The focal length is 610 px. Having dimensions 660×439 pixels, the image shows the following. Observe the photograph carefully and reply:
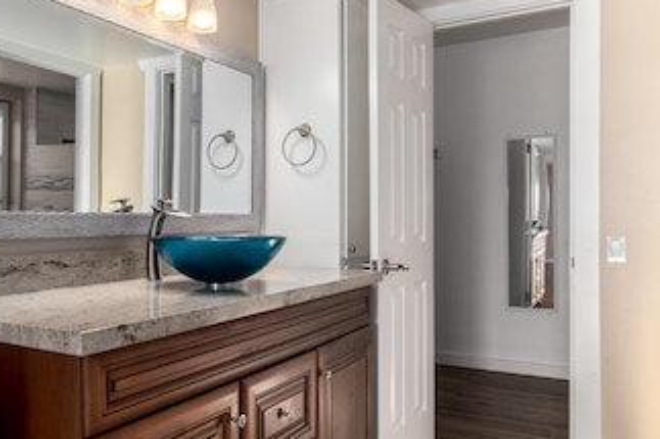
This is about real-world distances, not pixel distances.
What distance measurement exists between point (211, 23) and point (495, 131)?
298 centimetres

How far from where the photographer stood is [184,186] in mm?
2303

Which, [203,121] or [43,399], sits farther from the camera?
[203,121]

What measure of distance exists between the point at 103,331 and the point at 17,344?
20 centimetres

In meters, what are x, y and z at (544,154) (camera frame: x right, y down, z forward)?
(1.45, -0.47, 4.71)

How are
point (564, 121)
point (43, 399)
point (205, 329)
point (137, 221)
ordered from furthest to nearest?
1. point (564, 121)
2. point (137, 221)
3. point (205, 329)
4. point (43, 399)

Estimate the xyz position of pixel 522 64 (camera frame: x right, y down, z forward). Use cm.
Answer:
(131, -111, 470)

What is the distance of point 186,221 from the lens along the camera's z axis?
2335mm

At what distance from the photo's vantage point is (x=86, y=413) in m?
1.13

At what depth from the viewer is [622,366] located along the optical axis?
9.59ft

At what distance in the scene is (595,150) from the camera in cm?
294

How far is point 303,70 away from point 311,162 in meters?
0.41

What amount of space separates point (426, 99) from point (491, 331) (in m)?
2.31

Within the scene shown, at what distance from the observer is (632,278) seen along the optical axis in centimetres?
291

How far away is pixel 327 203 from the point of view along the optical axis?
2.69 m

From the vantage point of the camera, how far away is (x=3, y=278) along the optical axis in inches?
61.3

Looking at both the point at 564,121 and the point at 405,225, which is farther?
the point at 564,121

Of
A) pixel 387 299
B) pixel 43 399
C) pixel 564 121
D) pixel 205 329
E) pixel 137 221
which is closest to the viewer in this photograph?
pixel 43 399

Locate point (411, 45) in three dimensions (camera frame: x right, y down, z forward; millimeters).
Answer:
(351, -805, 2939)

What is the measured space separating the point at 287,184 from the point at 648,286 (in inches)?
61.3

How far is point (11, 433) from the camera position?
3.90 ft

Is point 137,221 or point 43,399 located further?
point 137,221

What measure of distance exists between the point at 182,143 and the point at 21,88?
29.6 inches
